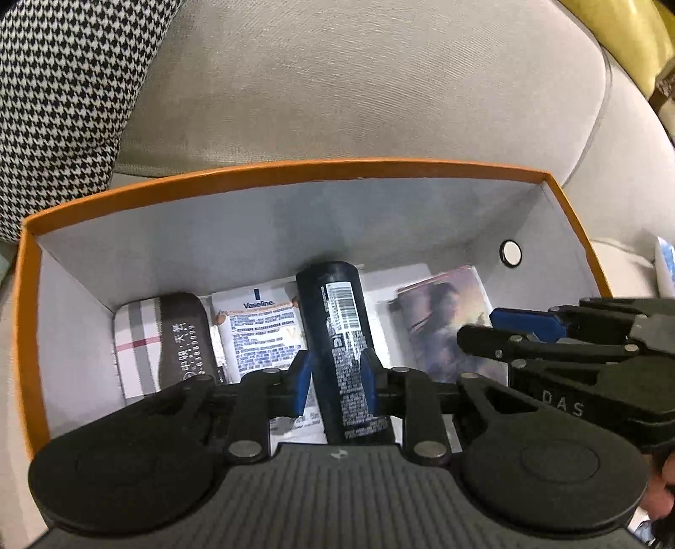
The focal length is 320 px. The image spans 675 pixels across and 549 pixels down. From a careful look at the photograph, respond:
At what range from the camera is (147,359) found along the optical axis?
5.41 inches

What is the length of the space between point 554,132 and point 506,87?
0.313 feet

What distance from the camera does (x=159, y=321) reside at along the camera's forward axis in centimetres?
14.7

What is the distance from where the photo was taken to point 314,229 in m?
0.150

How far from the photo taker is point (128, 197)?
0.278 feet

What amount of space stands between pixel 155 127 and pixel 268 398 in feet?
0.825

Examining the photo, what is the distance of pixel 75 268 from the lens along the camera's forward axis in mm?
101

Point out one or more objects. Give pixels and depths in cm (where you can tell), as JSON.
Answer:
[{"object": "card box", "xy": [439, 313], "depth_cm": 19.8}, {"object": "orange box", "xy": [295, 169], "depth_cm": 10.6}, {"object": "dark band", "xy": [139, 342]}, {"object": "Vaseline carton", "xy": [262, 325], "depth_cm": 17.2}, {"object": "houndstooth cushion", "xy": [63, 106]}, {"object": "dark blue can", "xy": [333, 313], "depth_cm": 17.0}]

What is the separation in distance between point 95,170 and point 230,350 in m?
0.147

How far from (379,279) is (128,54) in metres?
0.219

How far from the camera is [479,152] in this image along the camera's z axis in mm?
292

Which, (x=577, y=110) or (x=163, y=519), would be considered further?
(x=577, y=110)

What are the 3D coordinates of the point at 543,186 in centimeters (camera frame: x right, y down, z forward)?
(14.1, -6.6, 17.5)

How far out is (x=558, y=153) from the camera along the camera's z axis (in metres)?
0.294

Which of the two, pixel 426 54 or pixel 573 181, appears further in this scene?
pixel 573 181

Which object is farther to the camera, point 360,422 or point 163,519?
point 360,422

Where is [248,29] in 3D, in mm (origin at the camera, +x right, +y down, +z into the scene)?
(-70, -196, 177)

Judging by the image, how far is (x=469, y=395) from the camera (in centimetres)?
8.1
